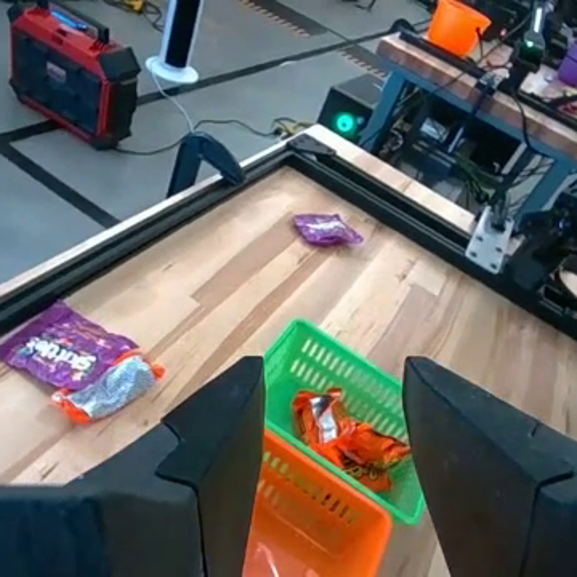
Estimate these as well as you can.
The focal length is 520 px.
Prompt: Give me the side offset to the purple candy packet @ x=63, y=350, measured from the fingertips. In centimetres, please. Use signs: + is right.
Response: -19.0

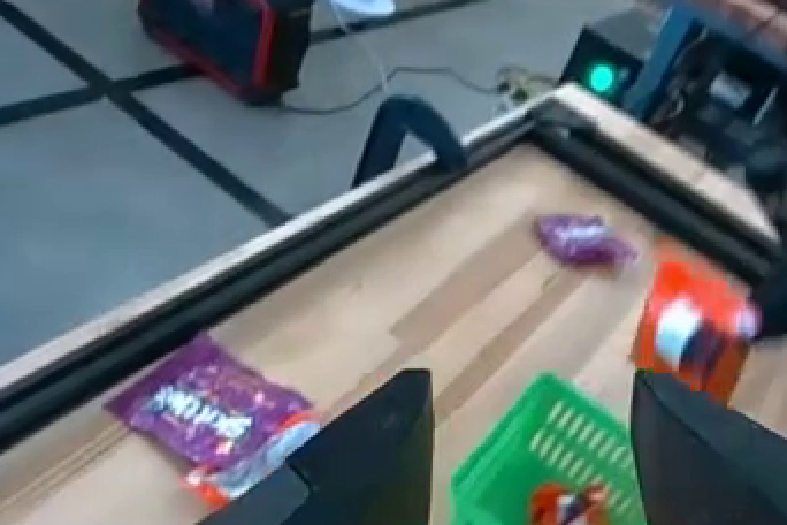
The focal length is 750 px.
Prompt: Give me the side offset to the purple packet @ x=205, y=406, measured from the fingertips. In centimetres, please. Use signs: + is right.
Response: -15.5

